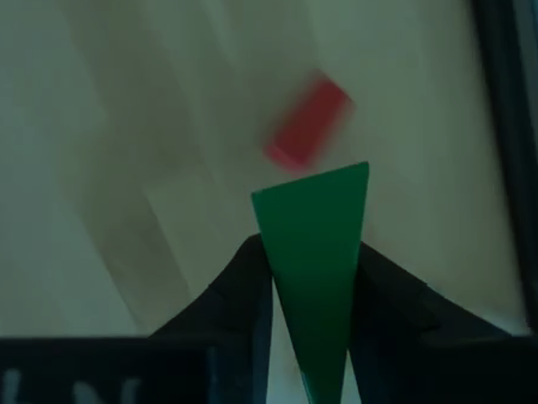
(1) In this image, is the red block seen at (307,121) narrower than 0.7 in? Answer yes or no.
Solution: No
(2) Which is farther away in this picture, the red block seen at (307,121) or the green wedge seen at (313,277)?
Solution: The red block
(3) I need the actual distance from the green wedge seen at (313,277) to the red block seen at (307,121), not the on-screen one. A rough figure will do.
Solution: Approx. 7 in
